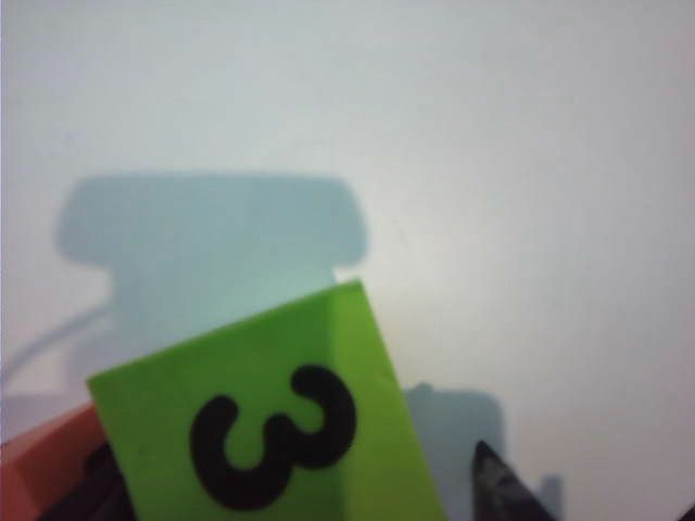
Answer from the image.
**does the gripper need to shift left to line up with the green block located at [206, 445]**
Yes

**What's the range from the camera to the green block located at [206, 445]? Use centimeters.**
About 8.3 cm

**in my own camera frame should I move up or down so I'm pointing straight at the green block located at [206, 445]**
Up

